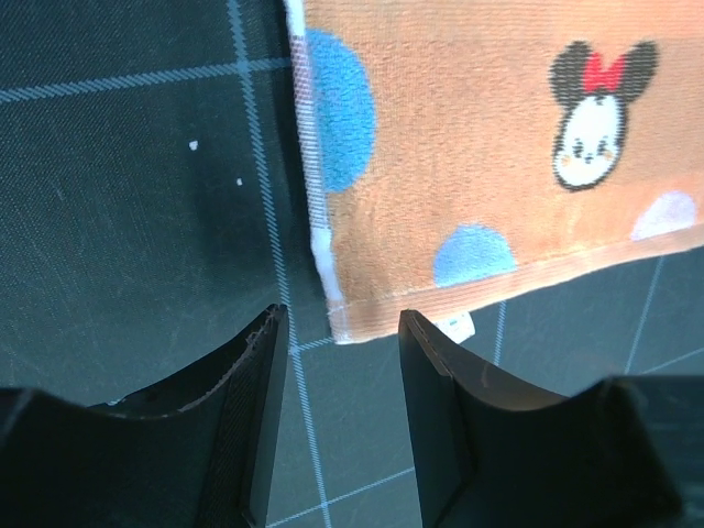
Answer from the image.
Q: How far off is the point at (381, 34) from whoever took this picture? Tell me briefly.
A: The depth is 5 inches.
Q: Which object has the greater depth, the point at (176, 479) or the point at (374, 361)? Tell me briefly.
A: the point at (374, 361)
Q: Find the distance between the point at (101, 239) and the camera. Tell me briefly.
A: 5 inches from the camera.
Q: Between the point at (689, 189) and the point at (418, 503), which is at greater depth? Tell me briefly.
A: My answer is the point at (418, 503).
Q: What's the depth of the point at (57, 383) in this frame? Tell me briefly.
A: Somewhere near 6 inches.
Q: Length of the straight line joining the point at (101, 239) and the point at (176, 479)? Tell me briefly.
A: Somewhere around 4 inches.
